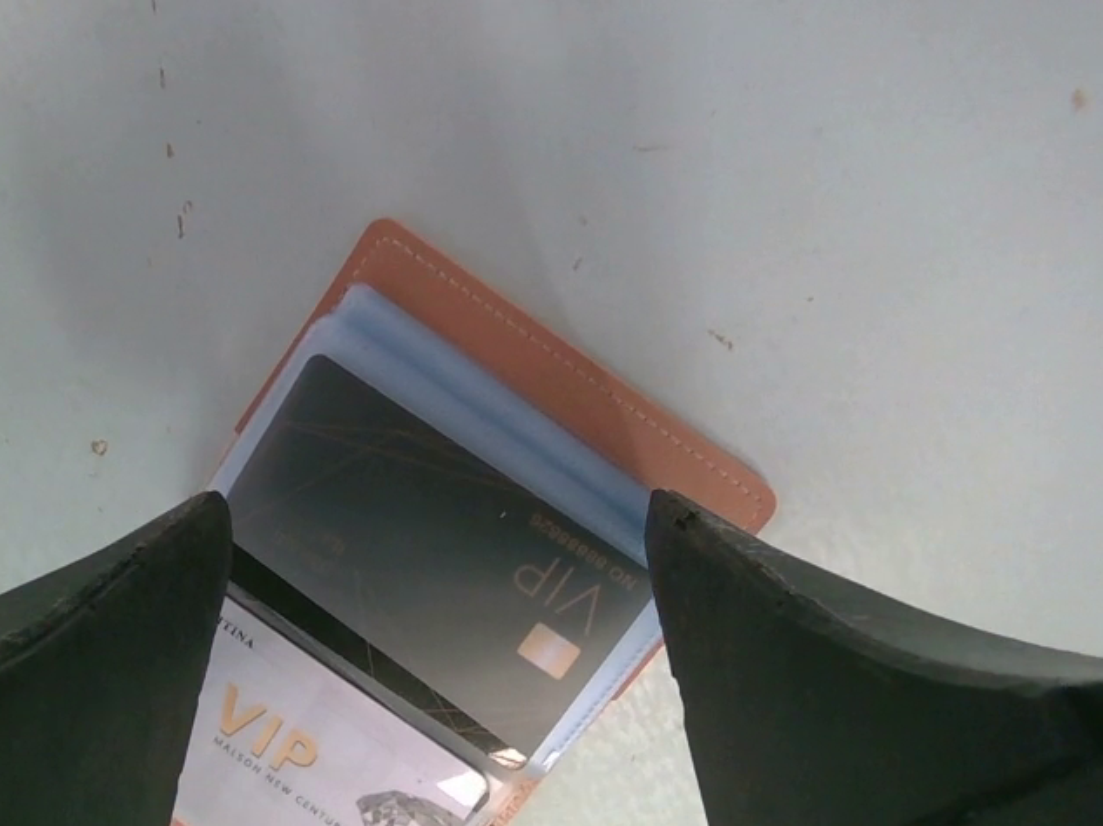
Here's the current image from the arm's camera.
how long is the thing, the dark card
[millimetres]
=> 85mm
